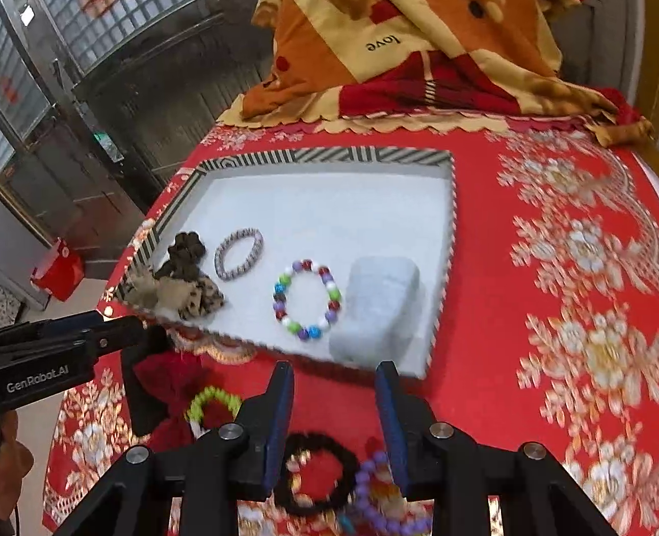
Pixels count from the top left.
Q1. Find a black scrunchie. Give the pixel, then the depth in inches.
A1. (x=316, y=473), 7.2 in

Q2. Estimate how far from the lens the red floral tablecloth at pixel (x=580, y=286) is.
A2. 8.3 in

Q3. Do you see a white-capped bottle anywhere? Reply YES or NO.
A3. NO

